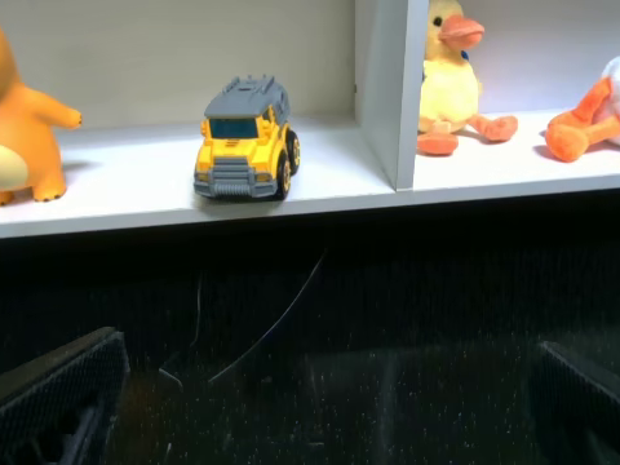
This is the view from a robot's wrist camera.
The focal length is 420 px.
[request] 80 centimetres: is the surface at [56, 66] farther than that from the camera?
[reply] no
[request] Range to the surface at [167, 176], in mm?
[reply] 342 millimetres
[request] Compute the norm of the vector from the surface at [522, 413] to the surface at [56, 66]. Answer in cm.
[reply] 50.6 centimetres
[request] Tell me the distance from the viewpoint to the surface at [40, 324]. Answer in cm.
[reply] 33.6 centimetres
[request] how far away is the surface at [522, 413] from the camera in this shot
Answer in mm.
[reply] 250 millimetres
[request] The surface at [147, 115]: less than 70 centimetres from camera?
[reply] yes
